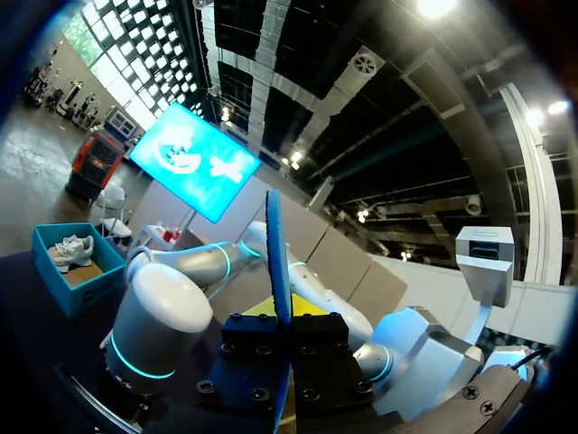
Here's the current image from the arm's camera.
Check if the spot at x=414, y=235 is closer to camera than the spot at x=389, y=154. No
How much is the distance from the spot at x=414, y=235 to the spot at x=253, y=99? 767 cm
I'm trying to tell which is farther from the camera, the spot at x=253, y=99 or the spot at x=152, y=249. The spot at x=253, y=99
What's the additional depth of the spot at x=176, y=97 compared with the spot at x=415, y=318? 453 cm
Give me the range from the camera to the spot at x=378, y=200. 645 cm
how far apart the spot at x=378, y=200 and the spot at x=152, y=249 687 cm
